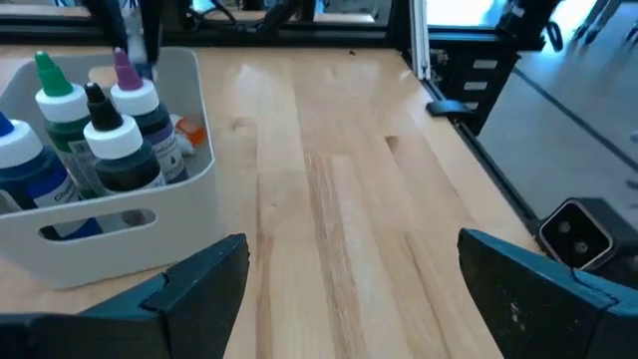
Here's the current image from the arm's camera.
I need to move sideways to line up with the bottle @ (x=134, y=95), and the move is 13.5 centimetres left.
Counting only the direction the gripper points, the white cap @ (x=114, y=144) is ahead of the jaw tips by 8.2 centimetres.
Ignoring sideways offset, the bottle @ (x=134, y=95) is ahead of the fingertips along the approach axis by 12.3 centimetres.
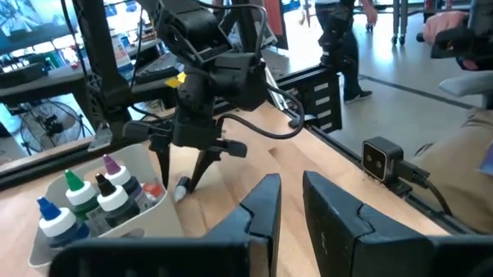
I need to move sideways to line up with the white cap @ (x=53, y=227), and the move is 22.5 centimetres left.
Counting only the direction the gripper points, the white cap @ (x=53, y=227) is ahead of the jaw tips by 12.1 centimetres.
